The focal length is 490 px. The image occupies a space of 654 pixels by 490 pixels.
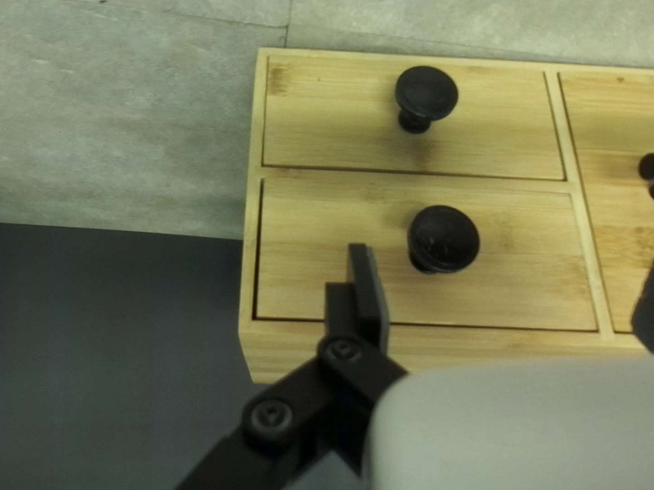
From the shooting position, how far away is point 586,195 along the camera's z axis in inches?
10.03

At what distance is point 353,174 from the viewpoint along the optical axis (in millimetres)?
244

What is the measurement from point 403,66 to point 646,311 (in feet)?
0.587

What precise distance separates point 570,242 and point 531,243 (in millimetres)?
20

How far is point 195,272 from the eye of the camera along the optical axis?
539mm

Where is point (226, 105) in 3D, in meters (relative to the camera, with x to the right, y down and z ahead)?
(-0.068, -0.094, 0.323)

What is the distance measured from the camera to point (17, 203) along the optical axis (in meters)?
0.459

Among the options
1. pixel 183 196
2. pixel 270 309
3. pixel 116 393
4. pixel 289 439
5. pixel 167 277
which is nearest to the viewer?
pixel 289 439

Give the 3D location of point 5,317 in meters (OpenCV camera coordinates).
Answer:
(-0.337, 0.077, 0.493)

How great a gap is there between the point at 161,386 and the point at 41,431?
120 mm

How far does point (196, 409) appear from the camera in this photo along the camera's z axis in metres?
0.499

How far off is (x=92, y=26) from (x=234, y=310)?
1.106ft

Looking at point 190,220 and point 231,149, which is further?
point 190,220

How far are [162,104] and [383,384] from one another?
0.288 m

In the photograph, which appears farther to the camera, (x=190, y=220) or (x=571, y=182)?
(x=190, y=220)

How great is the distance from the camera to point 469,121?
0.264 metres

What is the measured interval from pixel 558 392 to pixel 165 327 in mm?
492

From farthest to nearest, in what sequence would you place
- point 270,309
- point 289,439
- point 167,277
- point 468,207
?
1. point 167,277
2. point 468,207
3. point 270,309
4. point 289,439

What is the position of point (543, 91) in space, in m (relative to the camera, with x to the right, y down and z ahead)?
(0.120, -0.085, 0.277)

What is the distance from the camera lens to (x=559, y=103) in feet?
0.902

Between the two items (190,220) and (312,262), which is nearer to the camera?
(312,262)

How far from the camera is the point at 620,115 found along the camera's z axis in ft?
0.907

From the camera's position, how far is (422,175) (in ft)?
0.816
